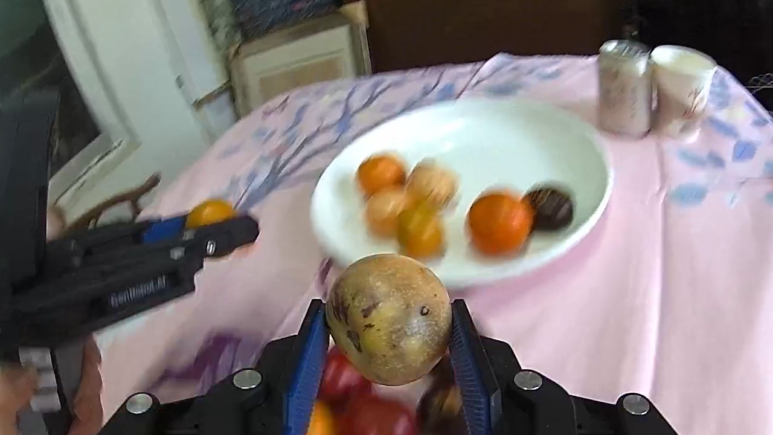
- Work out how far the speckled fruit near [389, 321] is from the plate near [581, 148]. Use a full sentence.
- The distance from the speckled fruit near [389, 321] to the plate near [581, 148] is 272 mm.
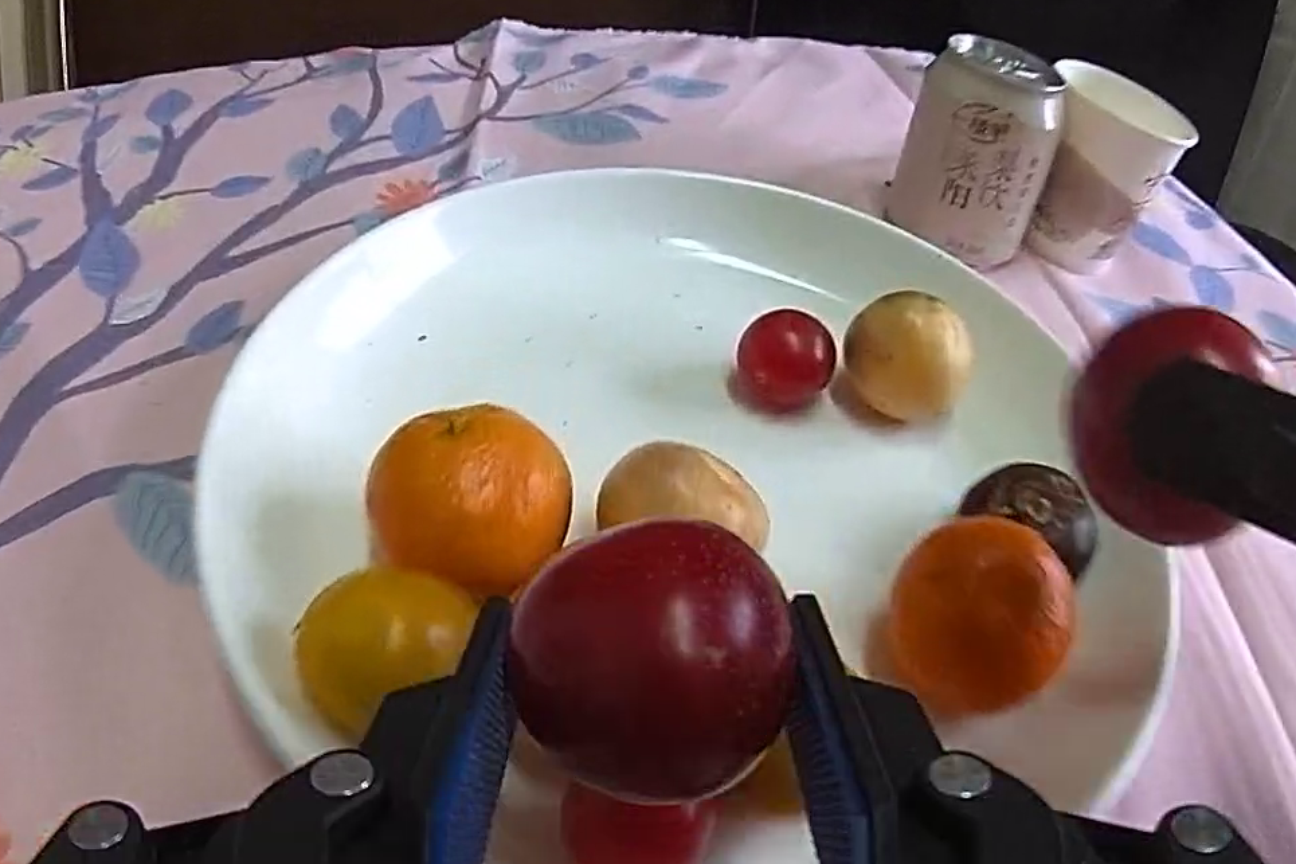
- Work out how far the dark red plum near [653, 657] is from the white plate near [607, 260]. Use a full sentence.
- The distance from the dark red plum near [653, 657] to the white plate near [607, 260] is 209 mm.
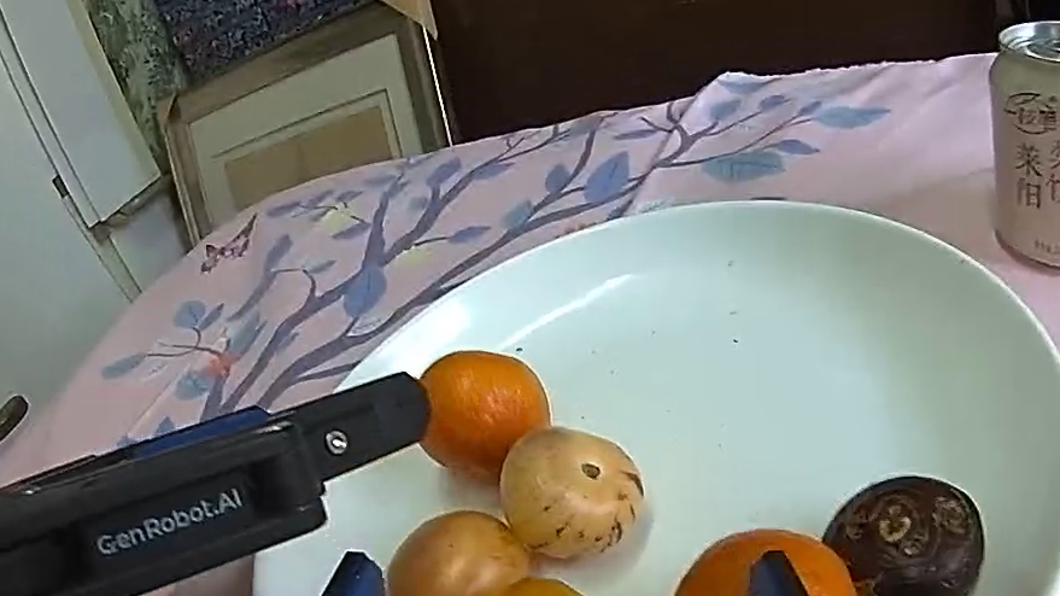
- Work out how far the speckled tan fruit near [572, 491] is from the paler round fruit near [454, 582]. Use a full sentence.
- The distance from the speckled tan fruit near [572, 491] to the paler round fruit near [454, 582] is 40 mm.
